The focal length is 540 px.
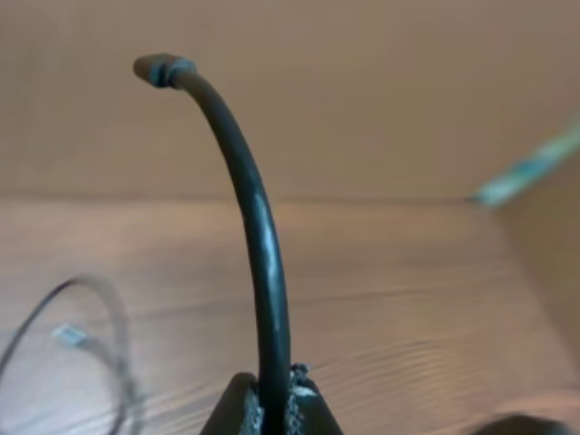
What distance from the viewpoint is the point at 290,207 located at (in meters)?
0.827

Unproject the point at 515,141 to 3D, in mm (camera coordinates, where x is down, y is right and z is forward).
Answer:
(-129, 381, 909)

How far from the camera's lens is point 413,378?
30.27 inches

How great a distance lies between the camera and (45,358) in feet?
1.791

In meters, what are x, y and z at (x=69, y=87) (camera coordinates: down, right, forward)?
(-0.125, -0.212, 0.506)

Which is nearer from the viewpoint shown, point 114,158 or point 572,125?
point 114,158

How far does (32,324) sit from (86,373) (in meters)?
0.077

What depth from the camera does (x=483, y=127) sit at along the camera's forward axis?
2.726ft

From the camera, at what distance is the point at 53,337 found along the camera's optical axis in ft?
1.844

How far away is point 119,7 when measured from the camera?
17.55 inches

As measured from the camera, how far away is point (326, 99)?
0.644 meters

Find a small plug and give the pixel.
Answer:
(158, 73)

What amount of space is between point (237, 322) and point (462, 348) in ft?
1.269

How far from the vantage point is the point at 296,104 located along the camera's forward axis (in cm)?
63.6

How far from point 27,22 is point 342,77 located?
0.335 m

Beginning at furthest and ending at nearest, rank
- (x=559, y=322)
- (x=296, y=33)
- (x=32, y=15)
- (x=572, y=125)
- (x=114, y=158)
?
(x=559, y=322) > (x=572, y=125) > (x=114, y=158) > (x=296, y=33) > (x=32, y=15)

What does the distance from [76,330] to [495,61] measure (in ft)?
1.968

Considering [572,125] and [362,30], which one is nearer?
[362,30]
